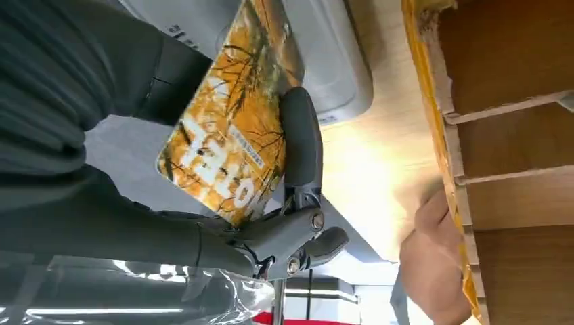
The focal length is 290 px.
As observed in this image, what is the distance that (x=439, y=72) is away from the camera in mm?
86

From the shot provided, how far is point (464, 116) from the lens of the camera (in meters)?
0.09

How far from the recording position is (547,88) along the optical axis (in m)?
0.08

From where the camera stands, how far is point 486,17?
0.10 metres

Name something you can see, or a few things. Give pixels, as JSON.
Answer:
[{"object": "card", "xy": [226, 145]}]

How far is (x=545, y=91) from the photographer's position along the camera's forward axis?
82mm

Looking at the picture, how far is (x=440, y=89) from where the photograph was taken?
8.9 centimetres
